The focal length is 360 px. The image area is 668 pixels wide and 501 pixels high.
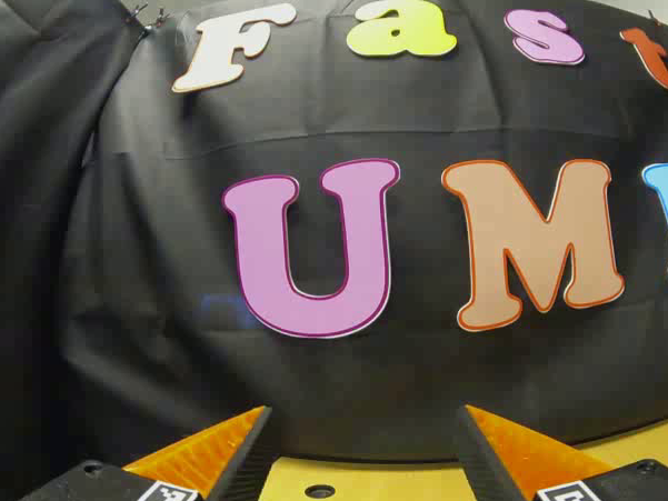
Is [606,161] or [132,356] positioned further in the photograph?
[132,356]

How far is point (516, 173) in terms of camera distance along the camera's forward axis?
1.734ft

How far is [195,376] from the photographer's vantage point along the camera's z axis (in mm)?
598

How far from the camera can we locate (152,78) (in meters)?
0.663

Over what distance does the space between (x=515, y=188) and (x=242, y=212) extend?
0.460 metres

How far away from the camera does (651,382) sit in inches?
16.46

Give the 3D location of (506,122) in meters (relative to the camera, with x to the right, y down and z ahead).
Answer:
(0.301, -0.263, 0.545)

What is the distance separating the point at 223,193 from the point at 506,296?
1.698ft

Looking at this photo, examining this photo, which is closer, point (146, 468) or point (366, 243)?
point (146, 468)

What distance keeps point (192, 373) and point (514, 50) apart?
3.209 ft

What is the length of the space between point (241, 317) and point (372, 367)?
0.787 feet

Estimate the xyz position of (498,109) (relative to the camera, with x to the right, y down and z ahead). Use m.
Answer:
(0.292, -0.296, 0.552)

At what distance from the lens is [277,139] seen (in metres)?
0.604

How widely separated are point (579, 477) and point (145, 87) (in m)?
0.934

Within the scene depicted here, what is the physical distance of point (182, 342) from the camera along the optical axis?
1.972ft

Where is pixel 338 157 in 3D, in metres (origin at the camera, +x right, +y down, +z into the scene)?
(0.005, -0.178, 0.581)

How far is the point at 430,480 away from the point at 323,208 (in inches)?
22.30

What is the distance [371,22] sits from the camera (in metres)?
0.610

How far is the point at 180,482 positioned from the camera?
74mm

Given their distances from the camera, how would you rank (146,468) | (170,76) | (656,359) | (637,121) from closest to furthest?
(146,468)
(656,359)
(637,121)
(170,76)

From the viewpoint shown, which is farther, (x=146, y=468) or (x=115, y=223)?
(x=115, y=223)

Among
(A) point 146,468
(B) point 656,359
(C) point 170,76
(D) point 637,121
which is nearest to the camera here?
(A) point 146,468

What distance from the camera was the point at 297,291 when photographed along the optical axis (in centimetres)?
56.7
